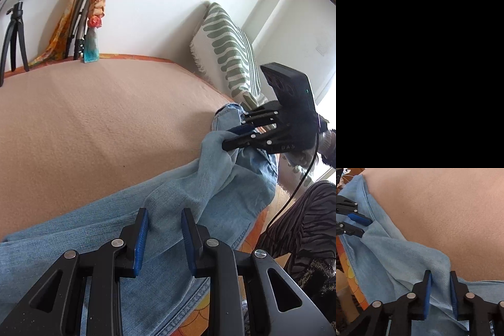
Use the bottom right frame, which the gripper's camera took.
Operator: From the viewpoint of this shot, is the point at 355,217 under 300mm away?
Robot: yes
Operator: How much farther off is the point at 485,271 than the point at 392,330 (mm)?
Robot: 87
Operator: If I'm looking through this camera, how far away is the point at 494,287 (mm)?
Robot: 110
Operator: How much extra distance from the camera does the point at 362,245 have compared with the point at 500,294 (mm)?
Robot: 116
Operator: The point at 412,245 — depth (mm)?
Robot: 143
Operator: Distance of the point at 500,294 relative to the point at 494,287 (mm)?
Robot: 13
